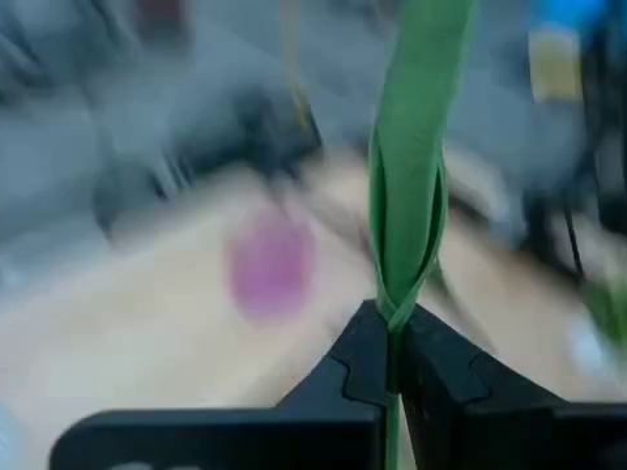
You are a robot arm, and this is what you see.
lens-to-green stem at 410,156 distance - 0.094 metres
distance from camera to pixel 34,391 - 0.300 metres
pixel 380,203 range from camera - 0.103 metres
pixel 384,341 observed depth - 0.079 metres
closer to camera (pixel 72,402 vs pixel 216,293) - pixel 72,402
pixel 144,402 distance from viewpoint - 0.304 metres
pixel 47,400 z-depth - 0.297 metres
